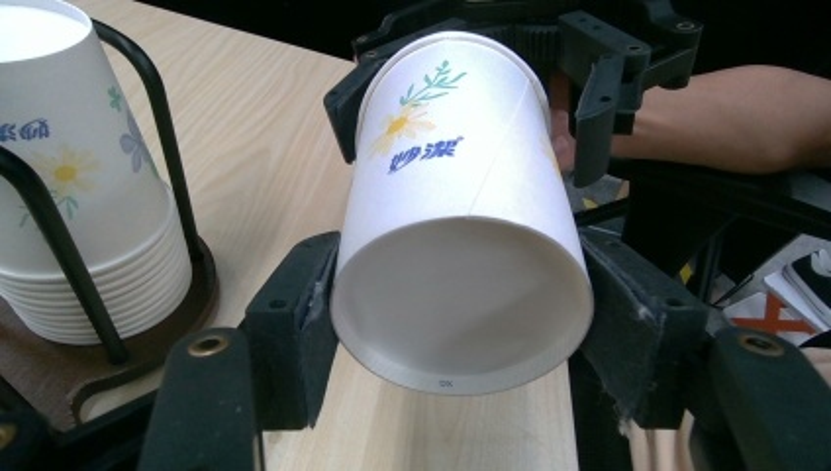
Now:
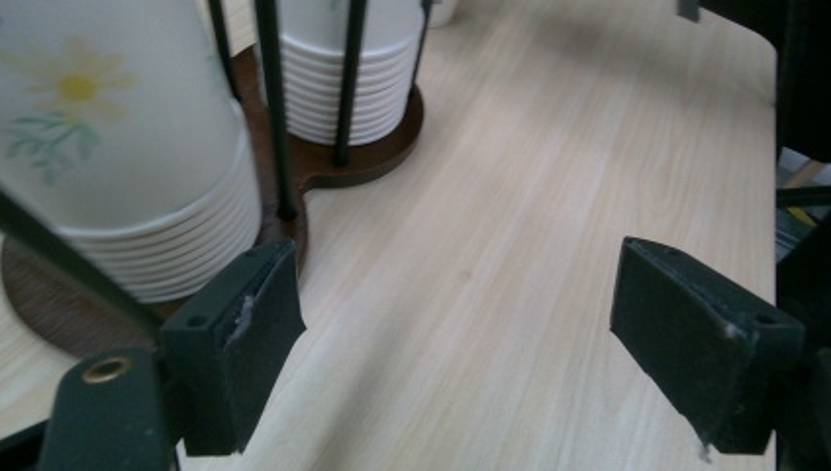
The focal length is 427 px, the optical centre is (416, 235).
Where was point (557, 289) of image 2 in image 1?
[370, 417]
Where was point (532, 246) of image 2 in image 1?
[341, 379]
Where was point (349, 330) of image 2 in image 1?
out of view
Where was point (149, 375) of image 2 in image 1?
on the gripper
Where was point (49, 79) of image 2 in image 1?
moved
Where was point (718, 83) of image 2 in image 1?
hidden
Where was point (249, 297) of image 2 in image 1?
on the gripper
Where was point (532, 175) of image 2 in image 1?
hidden
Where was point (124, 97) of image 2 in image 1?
moved
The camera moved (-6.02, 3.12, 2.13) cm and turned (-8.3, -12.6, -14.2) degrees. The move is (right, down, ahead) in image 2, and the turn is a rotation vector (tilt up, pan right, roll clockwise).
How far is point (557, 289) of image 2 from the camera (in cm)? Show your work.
Same point in image 1: (370, 417)
Lens distortion: small
Corrected for the turn = (370, 417) rotated by (8.3, 12.6, 14.2) degrees = (430, 342)
Disparity in x = 430 - 557 = -127 px
Pixels from centre = 430 - 416 = 14 px
Depth = (focal length * move right - pixels from centre * move ahead) / disparity = (427 * (-6.02) - 14 * 2.13) / (-127) = (-2570.54 - 29.82) / (-127) = -2600.36 / (-127) = 20.5 cm
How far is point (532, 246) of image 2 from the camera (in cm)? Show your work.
Same point in image 1: (341, 379)
Lens distortion: small
Corrected for the turn = (341, 379) rotated by (8.3, 12.6, 14.2) degrees = (412, 301)
Disparity in x = 412 - 532 = -120 px
Pixels from centre = 412 - 416 = -4 px
Depth = (focal length * move right - pixels from centre * move ahead) / disparity = (427 * (-6.02) - (-4) * 2.13) / (-120) = (-2570.54 - (-8.52)) / (-120) = -2562.02 / (-120) = 21.4 cm
